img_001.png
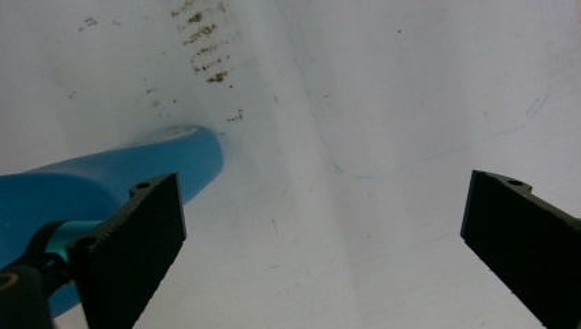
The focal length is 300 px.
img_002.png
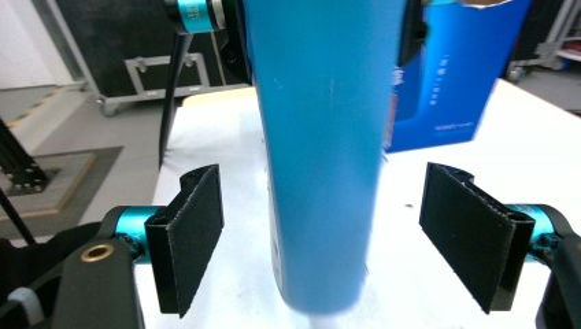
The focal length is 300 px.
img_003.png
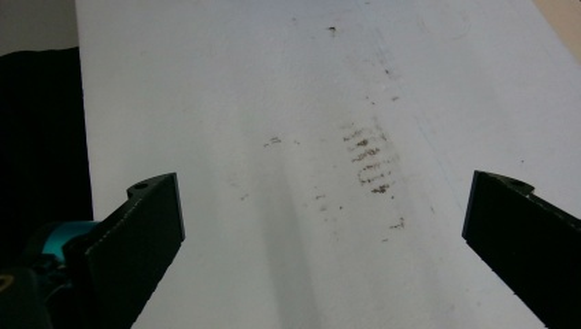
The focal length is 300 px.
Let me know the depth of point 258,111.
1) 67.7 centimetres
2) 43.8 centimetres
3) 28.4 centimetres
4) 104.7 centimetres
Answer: 3
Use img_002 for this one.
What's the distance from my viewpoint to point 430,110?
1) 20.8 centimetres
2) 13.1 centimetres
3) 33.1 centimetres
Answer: 3
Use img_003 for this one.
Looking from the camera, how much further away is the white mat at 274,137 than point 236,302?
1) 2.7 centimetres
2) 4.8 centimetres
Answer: 2
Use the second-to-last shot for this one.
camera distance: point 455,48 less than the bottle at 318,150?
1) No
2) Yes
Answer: 1
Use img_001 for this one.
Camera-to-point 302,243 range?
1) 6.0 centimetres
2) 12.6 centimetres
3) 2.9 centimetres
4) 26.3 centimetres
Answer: 4
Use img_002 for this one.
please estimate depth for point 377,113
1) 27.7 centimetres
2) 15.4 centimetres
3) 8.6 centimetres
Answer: 3
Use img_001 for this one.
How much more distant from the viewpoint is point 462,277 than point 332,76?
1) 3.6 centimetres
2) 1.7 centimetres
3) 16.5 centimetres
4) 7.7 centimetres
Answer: 1
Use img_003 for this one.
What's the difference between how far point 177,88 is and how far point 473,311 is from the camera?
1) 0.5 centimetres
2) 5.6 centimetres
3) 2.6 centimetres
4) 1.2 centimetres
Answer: 2
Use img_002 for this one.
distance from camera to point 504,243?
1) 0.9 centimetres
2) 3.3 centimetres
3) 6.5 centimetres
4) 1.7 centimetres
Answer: 3
